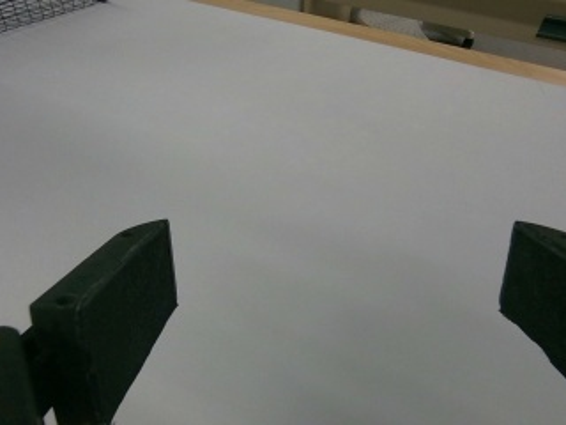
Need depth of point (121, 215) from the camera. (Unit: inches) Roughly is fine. 8 in
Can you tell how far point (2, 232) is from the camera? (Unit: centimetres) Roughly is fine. 20 cm
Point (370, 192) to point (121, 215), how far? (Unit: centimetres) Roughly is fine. 14 cm
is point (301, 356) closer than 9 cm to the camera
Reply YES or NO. NO
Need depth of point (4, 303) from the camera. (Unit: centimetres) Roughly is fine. 17 cm
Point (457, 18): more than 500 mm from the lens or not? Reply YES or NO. YES
